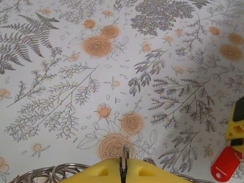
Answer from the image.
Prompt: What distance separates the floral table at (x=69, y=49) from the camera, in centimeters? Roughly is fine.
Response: 40 cm.

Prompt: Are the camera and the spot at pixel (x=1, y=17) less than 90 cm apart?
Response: Yes.

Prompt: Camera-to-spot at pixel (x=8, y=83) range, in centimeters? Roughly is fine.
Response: 34 cm.

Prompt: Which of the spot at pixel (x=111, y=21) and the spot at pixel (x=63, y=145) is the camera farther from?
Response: The spot at pixel (x=111, y=21).

